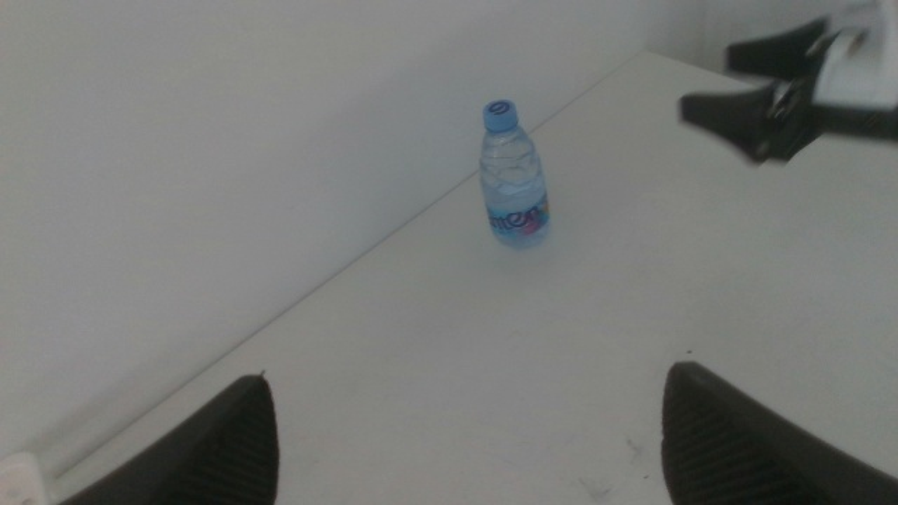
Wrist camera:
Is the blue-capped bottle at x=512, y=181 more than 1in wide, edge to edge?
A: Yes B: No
A: Yes

